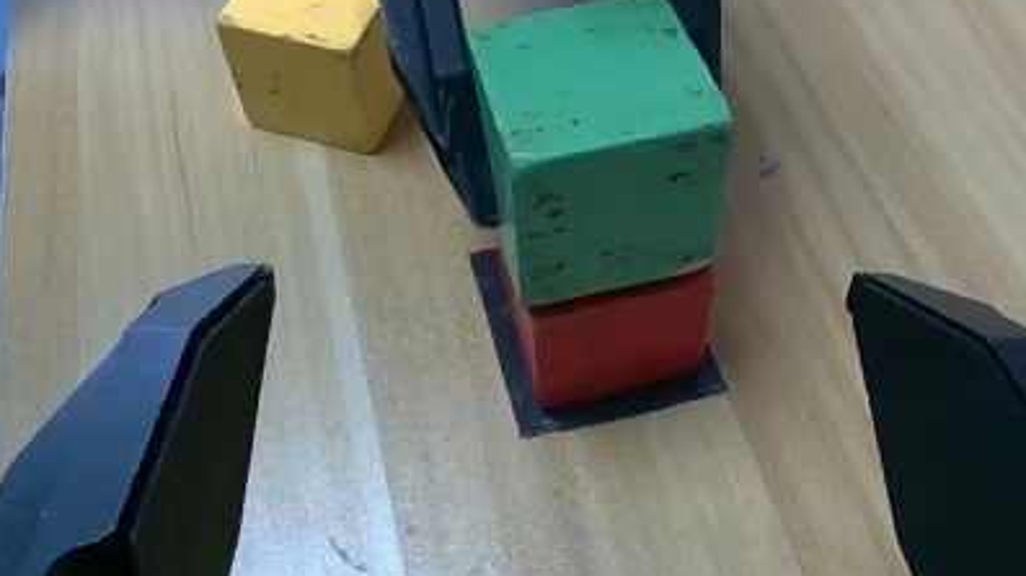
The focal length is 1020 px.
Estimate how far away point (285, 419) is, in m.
0.238
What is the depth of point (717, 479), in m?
0.222
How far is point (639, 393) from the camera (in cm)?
23.5
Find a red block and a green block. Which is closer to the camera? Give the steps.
Red block: pixel (590, 347), depth ≈ 21.5 cm
Green block: pixel (608, 120), depth ≈ 17.5 cm
Depths: 17.5 < 21.5
Answer: green block
